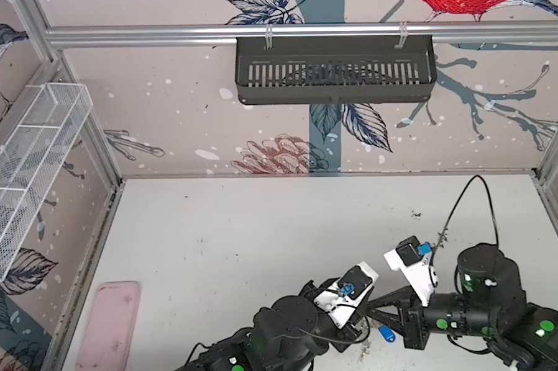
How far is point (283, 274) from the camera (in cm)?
103.7
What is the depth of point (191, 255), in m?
1.087
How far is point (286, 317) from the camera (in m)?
0.524
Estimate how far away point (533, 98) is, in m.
1.104
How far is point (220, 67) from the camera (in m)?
1.049
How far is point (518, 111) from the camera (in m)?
1.146
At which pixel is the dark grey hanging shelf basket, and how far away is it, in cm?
(269, 71), 97.3 cm
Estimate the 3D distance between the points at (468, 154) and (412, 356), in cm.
61.0
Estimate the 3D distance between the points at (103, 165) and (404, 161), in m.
0.833
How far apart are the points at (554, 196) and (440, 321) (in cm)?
83.1
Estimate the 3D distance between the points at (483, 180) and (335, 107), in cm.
66.2
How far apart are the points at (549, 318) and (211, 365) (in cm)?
41.2
